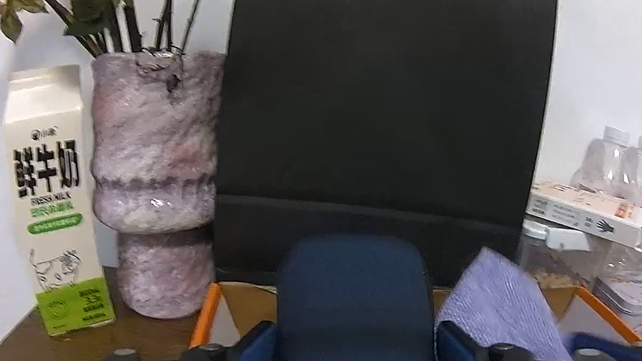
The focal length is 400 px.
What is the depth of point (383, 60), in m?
0.268
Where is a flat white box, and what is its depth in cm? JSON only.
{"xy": [591, 212], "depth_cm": 30.3}
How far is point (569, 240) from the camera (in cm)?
31.2
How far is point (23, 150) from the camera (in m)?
0.217
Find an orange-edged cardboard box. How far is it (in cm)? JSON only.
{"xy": [204, 328], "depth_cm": 22.4}
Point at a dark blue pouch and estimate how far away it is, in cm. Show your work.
Position in the image: (350, 332)
Edges: (276, 340), (432, 332)
Size in the image = √((432 - 276)² + (340 - 332)²) = 156 px
Physical size ≈ 5.3 cm
Distance = focal length × physical size / size in the image = 400 × 5.3 / 156 = 13.6 cm
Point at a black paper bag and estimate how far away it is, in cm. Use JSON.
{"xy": [385, 110], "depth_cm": 28.0}
